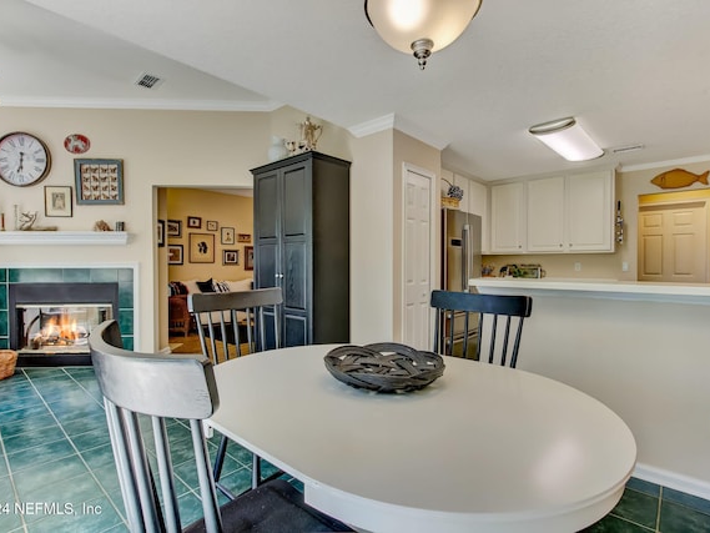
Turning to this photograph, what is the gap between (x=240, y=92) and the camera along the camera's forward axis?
374 centimetres

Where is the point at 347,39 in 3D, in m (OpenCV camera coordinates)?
(-0.04, -1.15, 1.87)

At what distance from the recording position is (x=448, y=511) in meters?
0.55

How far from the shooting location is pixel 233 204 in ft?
24.0

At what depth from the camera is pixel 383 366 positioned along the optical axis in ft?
3.84

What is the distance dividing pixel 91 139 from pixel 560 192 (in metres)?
5.39

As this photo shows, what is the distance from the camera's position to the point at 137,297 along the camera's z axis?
4.01 m

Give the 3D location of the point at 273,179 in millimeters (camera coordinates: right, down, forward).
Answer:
(-718, -778, 3308)

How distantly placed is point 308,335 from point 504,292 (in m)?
1.49

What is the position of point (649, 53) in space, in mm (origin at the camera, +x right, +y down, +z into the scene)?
(1571, -1138, 1936)

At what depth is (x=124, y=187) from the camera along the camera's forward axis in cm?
400

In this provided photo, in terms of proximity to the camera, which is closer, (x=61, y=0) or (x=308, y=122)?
(x=61, y=0)

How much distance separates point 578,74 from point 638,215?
3.06 metres

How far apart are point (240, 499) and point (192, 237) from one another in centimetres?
630

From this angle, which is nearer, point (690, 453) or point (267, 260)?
point (690, 453)

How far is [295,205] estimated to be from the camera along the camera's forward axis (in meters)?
3.07

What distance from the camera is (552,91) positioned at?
2.41m

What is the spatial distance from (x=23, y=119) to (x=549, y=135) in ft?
17.0

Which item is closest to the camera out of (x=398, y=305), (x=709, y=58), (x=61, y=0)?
(x=61, y=0)

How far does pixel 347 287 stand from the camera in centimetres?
322

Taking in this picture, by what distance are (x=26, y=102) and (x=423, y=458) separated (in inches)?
206

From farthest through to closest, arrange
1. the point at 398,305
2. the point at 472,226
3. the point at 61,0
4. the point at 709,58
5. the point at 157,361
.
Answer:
the point at 472,226 → the point at 398,305 → the point at 709,58 → the point at 61,0 → the point at 157,361

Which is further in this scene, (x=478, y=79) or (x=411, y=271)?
(x=411, y=271)
